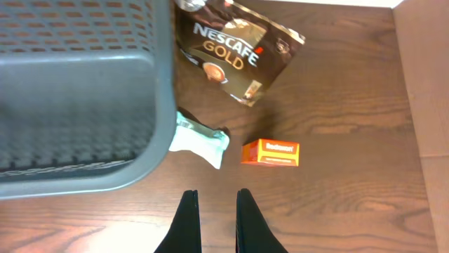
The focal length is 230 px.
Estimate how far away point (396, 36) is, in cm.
61.0
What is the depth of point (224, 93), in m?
0.53
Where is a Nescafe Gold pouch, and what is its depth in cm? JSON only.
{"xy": [235, 48], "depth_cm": 40.2}
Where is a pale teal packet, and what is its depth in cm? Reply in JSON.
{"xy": [200, 140], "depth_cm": 46.5}
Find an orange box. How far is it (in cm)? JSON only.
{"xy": [271, 152], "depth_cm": 36.7}
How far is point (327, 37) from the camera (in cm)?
58.8
